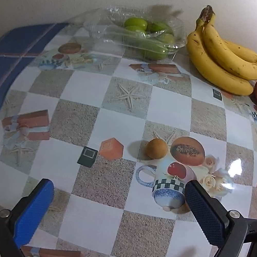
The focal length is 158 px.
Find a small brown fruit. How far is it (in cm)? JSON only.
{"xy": [156, 148], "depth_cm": 18.0}
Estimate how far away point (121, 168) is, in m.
0.191
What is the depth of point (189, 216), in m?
0.165
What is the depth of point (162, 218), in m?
0.166
